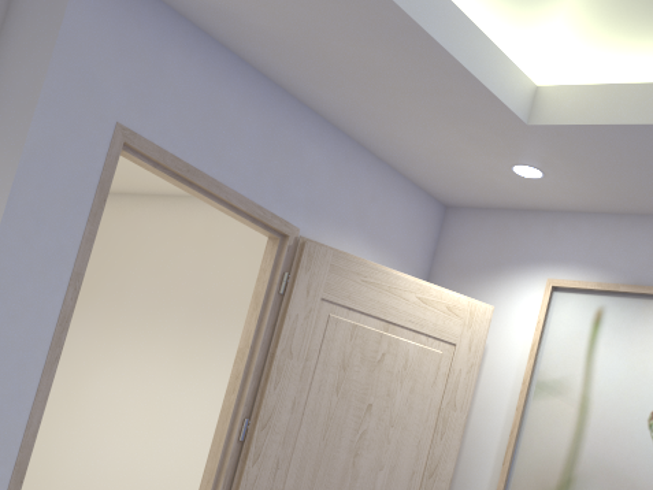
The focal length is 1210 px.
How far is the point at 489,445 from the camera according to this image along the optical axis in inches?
193

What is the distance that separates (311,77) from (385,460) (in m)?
1.47

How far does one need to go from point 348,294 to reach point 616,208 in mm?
1148

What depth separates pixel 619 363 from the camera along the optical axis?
4.67 m

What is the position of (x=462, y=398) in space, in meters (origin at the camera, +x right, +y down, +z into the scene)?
(0.54, 0.62, 4.86)

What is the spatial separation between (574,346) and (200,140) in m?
1.68

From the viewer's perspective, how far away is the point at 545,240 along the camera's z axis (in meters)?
5.11

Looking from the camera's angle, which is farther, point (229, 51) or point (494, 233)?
point (494, 233)

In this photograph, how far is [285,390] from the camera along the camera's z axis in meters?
4.60

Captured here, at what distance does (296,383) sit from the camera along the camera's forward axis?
4.62 metres

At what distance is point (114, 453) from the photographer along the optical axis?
6.24 metres

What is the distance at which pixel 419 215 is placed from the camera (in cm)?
535

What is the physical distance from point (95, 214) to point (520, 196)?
6.11 ft

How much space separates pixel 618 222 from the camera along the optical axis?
4919 millimetres

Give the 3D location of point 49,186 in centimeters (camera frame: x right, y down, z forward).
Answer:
(-84, -17, 390)

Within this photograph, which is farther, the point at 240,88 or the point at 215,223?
the point at 215,223

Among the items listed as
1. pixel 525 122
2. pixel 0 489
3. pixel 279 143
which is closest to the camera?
pixel 0 489

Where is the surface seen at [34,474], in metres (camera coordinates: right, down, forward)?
(-1.55, 1.22, 6.56)

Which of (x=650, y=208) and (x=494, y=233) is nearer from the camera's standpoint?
(x=650, y=208)

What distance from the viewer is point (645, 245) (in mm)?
4803

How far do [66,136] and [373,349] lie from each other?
4.81 ft

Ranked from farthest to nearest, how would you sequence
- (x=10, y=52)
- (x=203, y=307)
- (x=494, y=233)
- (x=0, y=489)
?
(x=203, y=307) → (x=494, y=233) → (x=10, y=52) → (x=0, y=489)

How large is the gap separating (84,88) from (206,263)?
2.40 metres
